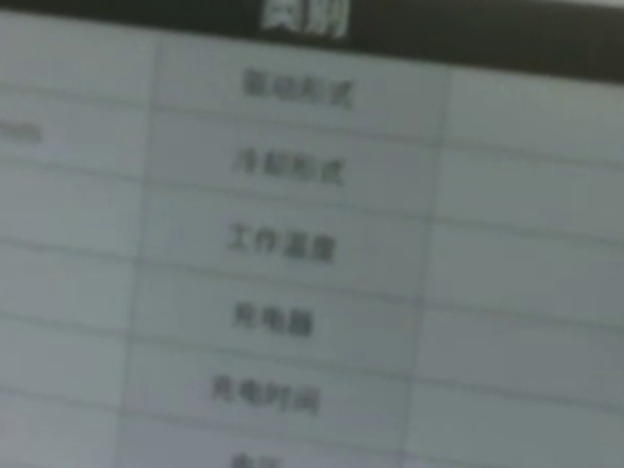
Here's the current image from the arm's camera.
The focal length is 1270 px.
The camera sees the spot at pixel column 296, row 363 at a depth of 14.3 cm.
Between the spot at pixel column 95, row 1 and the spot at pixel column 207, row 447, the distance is 5.2 cm.
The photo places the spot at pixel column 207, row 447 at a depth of 14.5 cm.
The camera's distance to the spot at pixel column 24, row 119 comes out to 15.0 cm.
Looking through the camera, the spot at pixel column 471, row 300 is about 13.9 cm away.
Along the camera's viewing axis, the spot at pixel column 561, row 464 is 13.6 cm out.
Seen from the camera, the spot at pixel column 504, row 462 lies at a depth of 13.8 cm.
